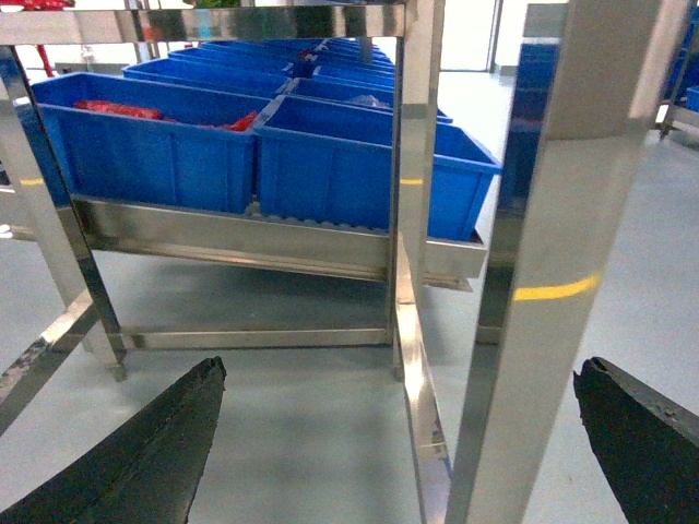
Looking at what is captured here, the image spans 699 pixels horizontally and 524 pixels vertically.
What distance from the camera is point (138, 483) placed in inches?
2.79

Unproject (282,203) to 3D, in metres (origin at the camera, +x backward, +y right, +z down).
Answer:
(-0.871, -0.153, -0.137)

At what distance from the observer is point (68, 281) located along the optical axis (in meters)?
0.807

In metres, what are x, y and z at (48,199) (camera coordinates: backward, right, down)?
(-0.679, -0.488, -0.115)

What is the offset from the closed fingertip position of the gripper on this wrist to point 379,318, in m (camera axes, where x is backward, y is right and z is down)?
(-0.963, 0.041, 0.090)

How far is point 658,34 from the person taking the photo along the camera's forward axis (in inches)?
5.20

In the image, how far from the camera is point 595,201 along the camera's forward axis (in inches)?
6.36

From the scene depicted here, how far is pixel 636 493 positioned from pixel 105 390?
977 mm

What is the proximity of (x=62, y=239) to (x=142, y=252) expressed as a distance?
157 mm

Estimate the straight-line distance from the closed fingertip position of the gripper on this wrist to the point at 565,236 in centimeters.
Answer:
10.6

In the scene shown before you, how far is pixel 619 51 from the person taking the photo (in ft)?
0.443

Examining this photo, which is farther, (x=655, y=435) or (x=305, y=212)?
(x=305, y=212)

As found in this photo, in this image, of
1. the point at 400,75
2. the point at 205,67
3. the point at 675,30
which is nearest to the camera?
the point at 675,30

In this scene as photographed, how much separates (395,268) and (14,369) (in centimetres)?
60.2

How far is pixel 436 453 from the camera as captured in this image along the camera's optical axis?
0.519m

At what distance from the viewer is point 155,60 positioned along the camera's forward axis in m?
1.306

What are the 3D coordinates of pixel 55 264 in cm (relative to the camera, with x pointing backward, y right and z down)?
(-79.6, -55.9, -1.3)

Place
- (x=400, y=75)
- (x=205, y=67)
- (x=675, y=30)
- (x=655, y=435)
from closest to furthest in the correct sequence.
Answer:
(x=655, y=435)
(x=675, y=30)
(x=400, y=75)
(x=205, y=67)

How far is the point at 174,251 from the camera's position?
0.861m

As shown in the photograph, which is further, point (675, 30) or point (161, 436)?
point (675, 30)

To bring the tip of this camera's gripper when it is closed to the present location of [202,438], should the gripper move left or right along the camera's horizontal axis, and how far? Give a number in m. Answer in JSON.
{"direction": "left", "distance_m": 0.042}

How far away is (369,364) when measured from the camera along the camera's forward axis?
36.52 inches

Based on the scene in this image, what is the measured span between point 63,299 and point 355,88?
41.26 inches

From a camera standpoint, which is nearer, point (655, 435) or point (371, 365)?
point (655, 435)

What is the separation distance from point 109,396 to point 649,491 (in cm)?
96.1

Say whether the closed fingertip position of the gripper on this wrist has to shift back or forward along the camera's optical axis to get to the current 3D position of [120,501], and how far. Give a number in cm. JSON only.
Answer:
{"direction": "back", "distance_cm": 3.4}
